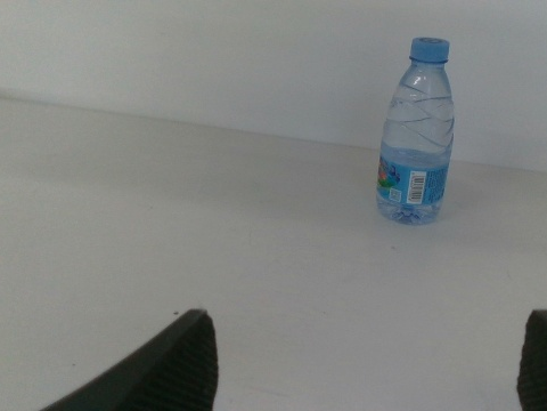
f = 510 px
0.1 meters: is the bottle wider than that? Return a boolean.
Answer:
False
